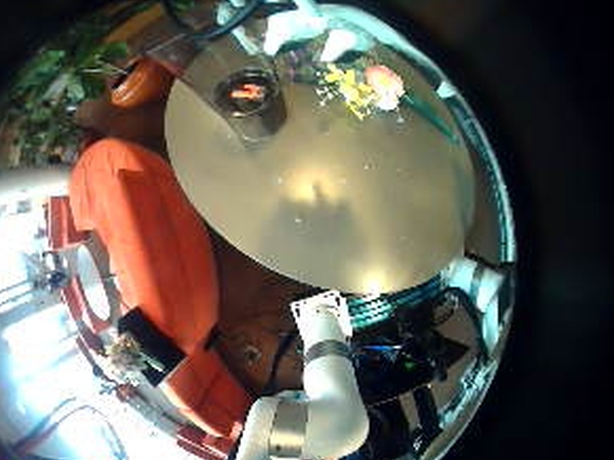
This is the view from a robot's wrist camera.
The surface at <328, 355> from the surface at <199, 271>, distance?
34.6 inches
Check whether the distance from the camera to the surface at <224, 399> is below 20 inches.
no
the surface at <328, 355> or the surface at <199, 271> nearer to camera
the surface at <328, 355>
Judging by depth only, is the surface at <146, 353> nearer to the viewer than the surface at <273, 283>?
yes
How far does the surface at <344, 148> lie from the point of view of this shot?
12.2 inches
Depth to the surface at <351, 228>, please.
12.5 inches
Find the real distance, not the image one, between the surface at <146, 353> and the surface at <344, 148>.
37.6 inches
